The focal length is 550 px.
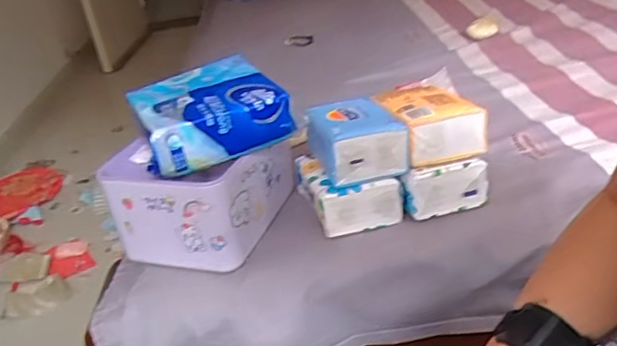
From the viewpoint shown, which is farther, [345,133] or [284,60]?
[284,60]

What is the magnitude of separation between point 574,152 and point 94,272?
1.274m

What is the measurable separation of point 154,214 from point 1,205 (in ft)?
5.058

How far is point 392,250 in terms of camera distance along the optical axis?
0.613 meters

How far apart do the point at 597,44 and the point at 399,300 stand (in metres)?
0.777

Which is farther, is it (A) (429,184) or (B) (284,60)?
(B) (284,60)

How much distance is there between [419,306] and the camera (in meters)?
0.632

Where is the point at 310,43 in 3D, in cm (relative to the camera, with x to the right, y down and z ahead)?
(0.5, -31.4, 133.7)

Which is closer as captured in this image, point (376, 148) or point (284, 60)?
point (376, 148)

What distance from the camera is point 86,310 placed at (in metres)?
1.415

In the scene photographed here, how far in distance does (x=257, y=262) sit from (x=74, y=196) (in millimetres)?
1452

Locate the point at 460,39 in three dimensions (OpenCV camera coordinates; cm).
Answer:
(33.4, -29.3, 120.9)

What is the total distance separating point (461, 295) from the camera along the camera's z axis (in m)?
0.628

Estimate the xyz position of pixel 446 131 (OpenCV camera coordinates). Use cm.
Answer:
(15.3, -4.6, 61.1)

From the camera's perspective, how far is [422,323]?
2.134 ft

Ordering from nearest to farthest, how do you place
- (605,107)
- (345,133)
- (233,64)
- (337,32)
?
1. (345,133)
2. (233,64)
3. (605,107)
4. (337,32)

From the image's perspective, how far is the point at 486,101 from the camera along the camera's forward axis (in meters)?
0.939

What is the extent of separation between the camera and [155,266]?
2.113 ft

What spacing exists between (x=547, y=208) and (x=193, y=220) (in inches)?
15.90

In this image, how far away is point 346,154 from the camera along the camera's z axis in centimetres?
59.1

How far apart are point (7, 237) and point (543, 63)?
153.3cm

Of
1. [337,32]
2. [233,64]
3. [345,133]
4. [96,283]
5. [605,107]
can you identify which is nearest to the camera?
[345,133]

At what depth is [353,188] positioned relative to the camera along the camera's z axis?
61.4cm
